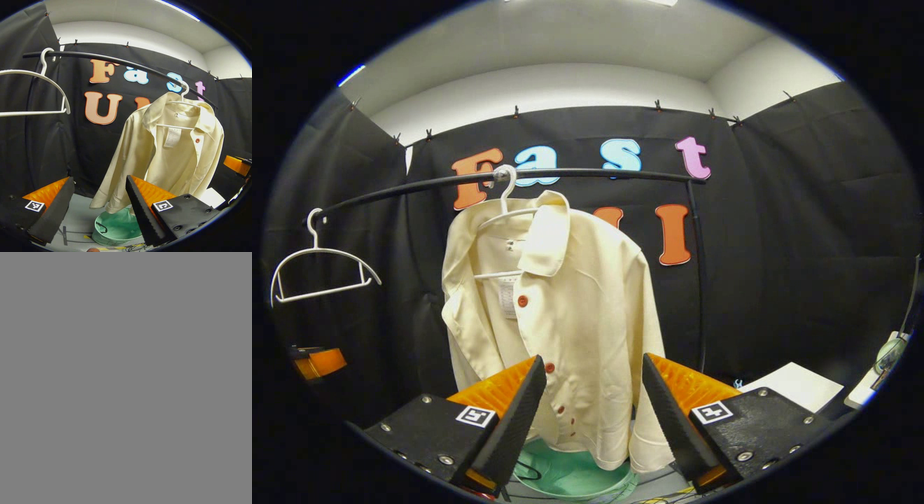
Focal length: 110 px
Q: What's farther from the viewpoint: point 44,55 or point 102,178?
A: Point 102,178
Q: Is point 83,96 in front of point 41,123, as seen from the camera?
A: Nope
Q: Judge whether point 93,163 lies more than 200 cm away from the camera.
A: Nope
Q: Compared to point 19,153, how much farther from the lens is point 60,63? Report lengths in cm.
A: 42.2 cm
